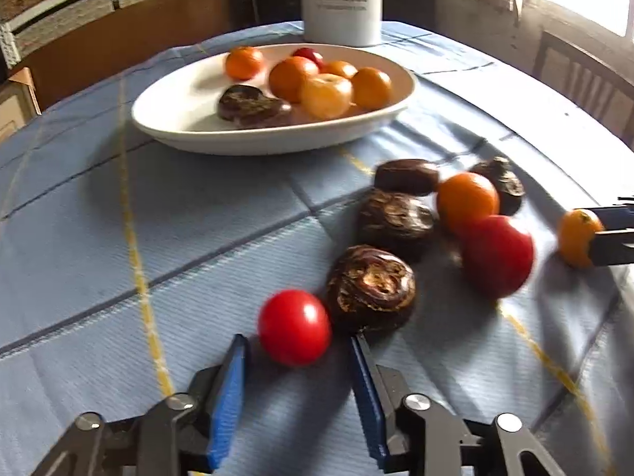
Test: the small red tomato at [295, 327] width greater than 1 cm?
Yes.

What depth would a depth sensor at the camera report for the small red tomato at [295, 327]?
10.8 cm.

Let me know the depth of the red apple at [498, 256].
11.9 cm.

